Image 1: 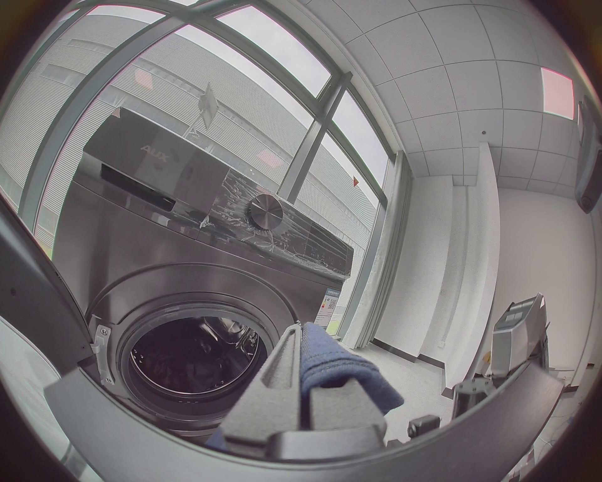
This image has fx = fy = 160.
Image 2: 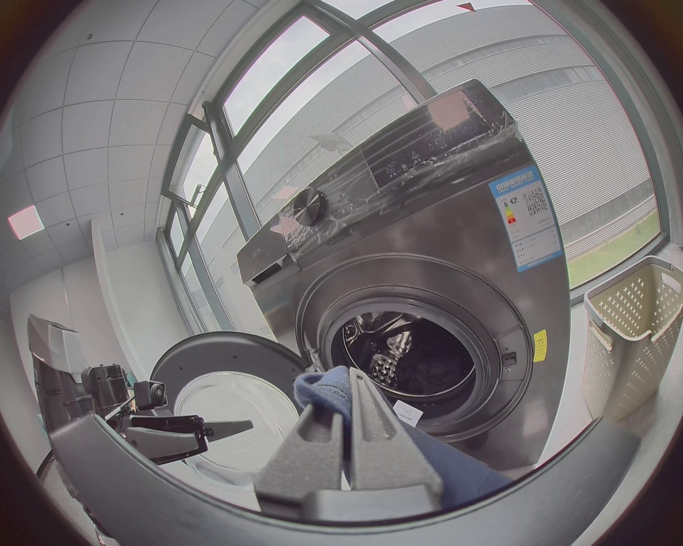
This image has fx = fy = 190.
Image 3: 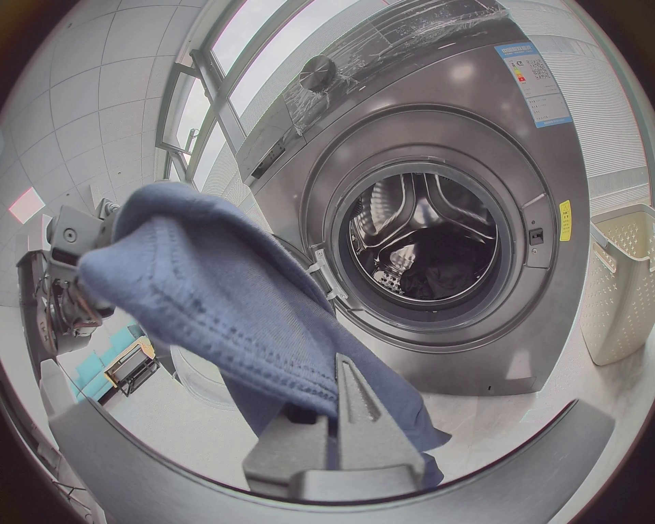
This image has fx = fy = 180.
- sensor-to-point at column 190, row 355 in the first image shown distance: 34.7 cm
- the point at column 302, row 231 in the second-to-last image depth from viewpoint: 29.6 cm
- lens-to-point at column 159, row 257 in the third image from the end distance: 17.9 cm
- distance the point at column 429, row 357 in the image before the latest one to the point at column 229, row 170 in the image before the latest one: 191.7 cm
